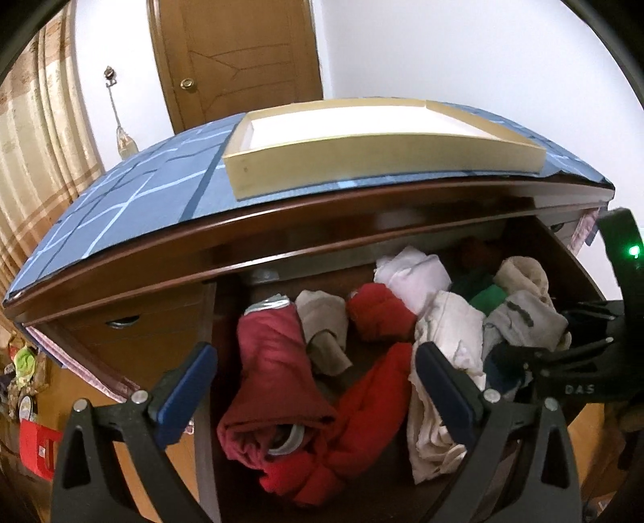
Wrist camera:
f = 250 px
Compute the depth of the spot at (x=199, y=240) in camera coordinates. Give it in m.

I'd estimate 0.144 metres.

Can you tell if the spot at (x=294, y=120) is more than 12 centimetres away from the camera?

yes

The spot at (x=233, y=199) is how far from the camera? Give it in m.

Depth: 0.149 metres.

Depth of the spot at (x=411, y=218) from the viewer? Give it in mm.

It's roughly 174 millimetres from the lens.

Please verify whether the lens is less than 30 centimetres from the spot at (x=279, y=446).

yes

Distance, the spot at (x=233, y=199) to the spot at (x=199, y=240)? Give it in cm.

My estimate is 3.4 centimetres.

